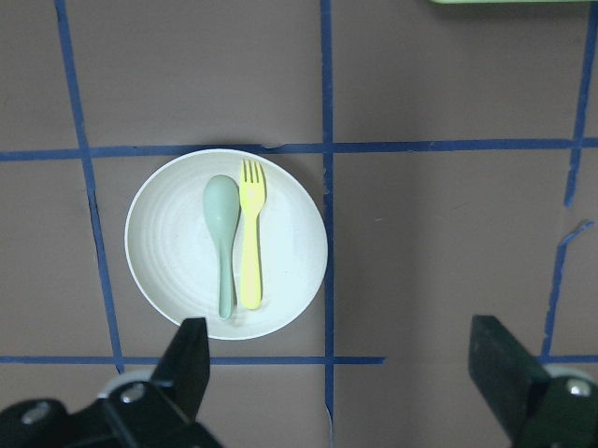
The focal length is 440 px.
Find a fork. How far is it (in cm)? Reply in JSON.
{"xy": [249, 244], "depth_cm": 44.1}
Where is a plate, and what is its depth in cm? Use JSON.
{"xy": [168, 253], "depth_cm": 45.9}
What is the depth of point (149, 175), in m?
0.44
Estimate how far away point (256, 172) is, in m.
0.42
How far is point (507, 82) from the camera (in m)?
0.40
